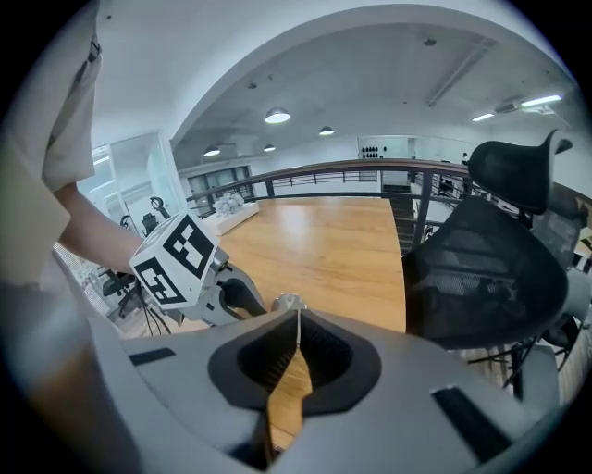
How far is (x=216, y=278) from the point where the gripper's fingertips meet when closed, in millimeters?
126

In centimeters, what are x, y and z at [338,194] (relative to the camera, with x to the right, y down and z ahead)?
(29.8, -34.7, 102.2)

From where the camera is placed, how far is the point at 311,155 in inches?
248.13

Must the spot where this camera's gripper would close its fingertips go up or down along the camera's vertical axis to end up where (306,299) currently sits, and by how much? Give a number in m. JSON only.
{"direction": "down", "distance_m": 0.062}

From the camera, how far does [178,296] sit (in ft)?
0.318

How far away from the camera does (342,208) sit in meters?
0.662

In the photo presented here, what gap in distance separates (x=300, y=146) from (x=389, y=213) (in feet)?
23.813

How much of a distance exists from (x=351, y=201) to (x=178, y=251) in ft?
2.605

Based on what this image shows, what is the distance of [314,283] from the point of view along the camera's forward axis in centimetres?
29.0

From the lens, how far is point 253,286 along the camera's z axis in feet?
0.746

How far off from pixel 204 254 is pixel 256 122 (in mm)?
6417

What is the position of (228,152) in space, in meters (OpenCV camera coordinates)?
(-2.730, -3.414, 4.571)

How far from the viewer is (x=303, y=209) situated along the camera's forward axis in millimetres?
734

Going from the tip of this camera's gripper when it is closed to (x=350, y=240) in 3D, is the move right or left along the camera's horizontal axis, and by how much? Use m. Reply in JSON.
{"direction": "right", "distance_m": 0.163}

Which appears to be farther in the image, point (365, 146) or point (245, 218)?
point (365, 146)

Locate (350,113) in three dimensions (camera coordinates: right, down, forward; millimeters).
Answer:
(1976, -4927, 4145)

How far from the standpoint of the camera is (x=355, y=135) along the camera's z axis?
4977 mm

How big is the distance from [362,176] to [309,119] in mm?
3362

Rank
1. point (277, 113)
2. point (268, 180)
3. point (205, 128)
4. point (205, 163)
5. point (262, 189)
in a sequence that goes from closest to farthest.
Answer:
point (268, 180), point (277, 113), point (205, 128), point (205, 163), point (262, 189)

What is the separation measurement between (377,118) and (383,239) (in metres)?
6.568

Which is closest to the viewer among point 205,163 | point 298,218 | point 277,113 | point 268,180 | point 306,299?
point 306,299

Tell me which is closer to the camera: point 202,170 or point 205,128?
point 205,128

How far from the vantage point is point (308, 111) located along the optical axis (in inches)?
168.65

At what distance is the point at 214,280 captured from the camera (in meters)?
0.166

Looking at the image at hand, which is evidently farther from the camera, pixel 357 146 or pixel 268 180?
pixel 357 146

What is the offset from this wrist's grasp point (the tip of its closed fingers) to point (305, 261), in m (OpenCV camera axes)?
(0.024, 0.003, 0.253)

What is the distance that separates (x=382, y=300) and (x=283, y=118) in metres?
3.451
